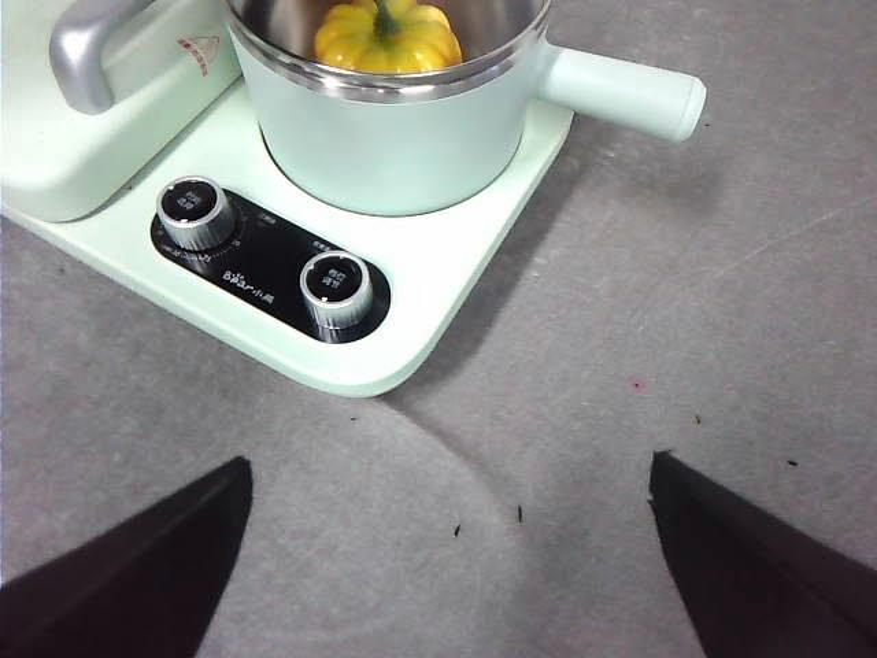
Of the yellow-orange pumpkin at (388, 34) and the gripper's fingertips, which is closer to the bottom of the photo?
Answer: The gripper's fingertips
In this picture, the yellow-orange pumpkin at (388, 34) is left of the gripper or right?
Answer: Left
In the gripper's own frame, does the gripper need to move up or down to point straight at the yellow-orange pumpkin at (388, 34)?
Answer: Up
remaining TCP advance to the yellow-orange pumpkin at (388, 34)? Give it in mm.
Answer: 252 millimetres
